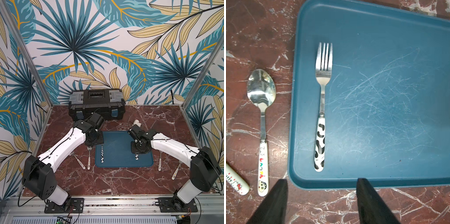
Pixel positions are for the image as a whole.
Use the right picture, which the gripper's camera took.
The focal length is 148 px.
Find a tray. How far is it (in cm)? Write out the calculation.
Position in the image: (408, 26)
Endpoints: (392, 187), (406, 11)
Apparent span = sqrt((406 - 392)**2 + (187 - 11)**2) = 177 px
Physical span ~ 27.6 cm
Distance = focal length * physical span / apparent span = 148 * 27.6 / 177 = 23.1 cm
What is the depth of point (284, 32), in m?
0.206
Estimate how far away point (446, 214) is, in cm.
32.0
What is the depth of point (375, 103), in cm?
23.8
